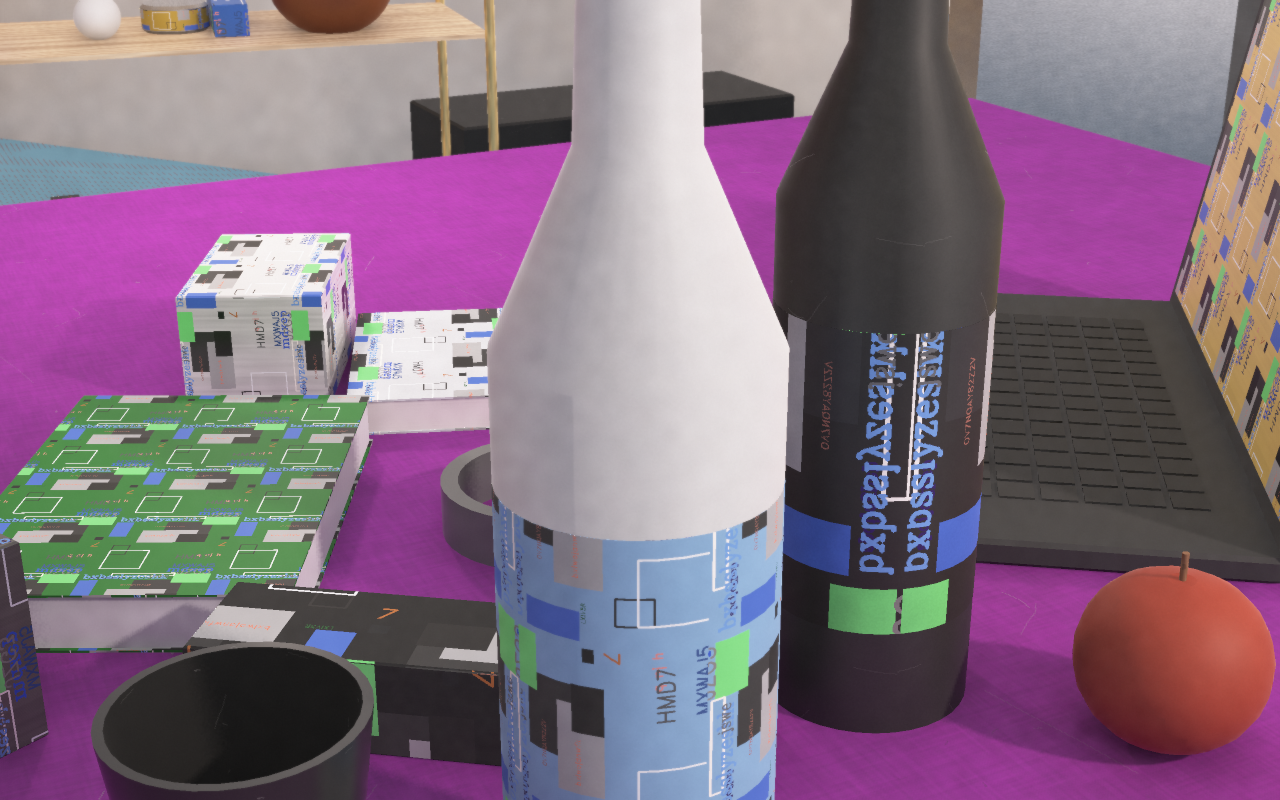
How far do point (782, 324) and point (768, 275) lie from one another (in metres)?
0.545

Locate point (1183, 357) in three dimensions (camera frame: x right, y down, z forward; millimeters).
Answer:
(300, -23, 917)

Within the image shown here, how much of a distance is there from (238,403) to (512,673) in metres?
0.427

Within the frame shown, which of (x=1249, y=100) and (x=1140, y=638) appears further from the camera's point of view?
(x=1249, y=100)

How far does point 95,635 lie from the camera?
0.643 meters

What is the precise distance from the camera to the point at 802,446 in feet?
1.849

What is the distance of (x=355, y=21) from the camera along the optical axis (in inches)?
82.71

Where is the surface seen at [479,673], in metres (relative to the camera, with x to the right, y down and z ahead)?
(-0.054, 0.092, 0.558)

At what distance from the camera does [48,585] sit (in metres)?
0.641

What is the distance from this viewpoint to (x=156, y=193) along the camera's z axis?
130.4 cm

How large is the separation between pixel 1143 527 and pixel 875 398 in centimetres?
23.1

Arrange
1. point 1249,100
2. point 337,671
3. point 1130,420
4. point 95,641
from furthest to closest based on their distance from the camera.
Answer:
1. point 1249,100
2. point 1130,420
3. point 95,641
4. point 337,671

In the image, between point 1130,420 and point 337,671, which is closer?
point 337,671

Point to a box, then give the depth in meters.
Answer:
(268, 315), 0.857 meters

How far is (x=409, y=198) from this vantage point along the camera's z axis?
50.74 inches

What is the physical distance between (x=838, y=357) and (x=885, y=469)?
4.2 cm

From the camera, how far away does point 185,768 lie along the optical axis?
1.556ft

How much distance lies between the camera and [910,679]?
23.00 inches
